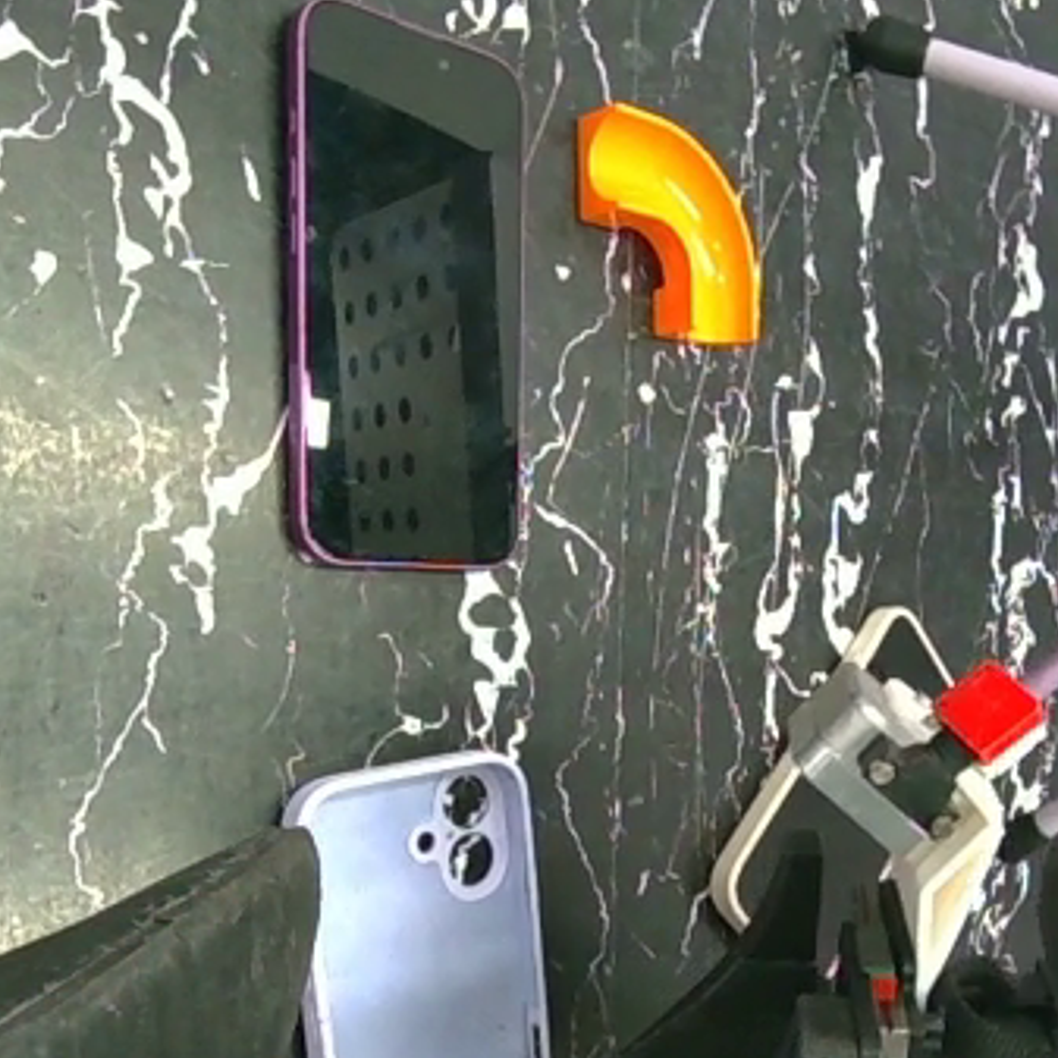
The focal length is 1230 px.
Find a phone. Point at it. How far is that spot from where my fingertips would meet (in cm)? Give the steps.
Where the fingertips would meet: at (677, 863), depth ~ 14.9 cm
Phone: at (406, 120), depth ~ 33.5 cm
Ahead = object depth - fingertip depth = 33.5 - 14.9 = 18.6 cm
Right of the fingertips ~ -7.7 cm
Down from the fingertips ~ -18.0 cm
Straight-line distance = sqrt(ahead**2 + right**2 + down**2) = sqrt(18.6**2 + (-7.7)**2 + (-18.0)**2) = 27.0 cm
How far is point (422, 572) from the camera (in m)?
0.356
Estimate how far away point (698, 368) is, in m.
0.429
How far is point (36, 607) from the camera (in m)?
0.282
